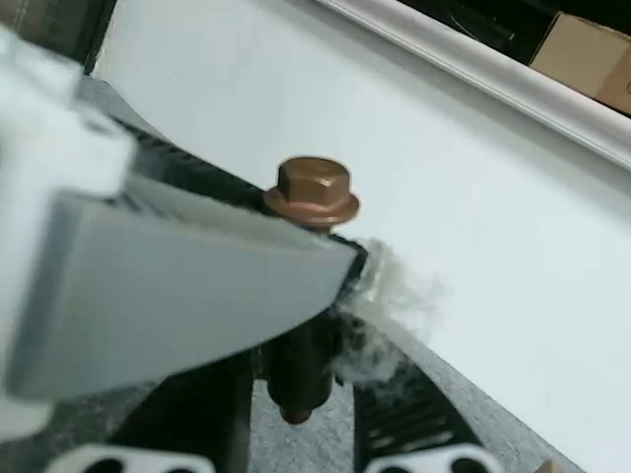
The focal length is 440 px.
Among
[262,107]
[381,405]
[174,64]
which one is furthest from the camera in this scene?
[174,64]

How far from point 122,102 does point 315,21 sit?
320mm

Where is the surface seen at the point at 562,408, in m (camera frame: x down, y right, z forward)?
(0.159, 0.218, 0.415)

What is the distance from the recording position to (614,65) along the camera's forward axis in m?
0.36

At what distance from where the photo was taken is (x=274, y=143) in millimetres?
530

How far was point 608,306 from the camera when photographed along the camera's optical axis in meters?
0.39

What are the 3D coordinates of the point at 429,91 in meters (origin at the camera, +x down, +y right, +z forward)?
(-0.146, 0.102, 0.447)

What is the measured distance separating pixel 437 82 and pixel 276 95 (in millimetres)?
188

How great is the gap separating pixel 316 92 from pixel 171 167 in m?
0.42

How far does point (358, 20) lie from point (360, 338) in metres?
0.44

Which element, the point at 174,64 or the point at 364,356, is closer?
the point at 364,356

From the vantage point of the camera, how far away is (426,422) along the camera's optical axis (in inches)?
3.53

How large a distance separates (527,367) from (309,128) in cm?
33.6

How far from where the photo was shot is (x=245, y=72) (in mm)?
541

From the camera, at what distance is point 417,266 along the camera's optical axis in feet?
1.52

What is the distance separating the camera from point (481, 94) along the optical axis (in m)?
0.42

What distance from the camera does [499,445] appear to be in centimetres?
38.0

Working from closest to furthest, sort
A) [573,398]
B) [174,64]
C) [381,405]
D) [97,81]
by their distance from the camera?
[381,405]
[573,398]
[174,64]
[97,81]

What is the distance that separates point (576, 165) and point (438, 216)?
0.13m

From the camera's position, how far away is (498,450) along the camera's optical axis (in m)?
0.37

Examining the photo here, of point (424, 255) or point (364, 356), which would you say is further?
point (424, 255)

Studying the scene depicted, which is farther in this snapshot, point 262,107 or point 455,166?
point 262,107

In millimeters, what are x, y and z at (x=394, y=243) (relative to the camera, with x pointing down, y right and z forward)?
(7, 72, 472)
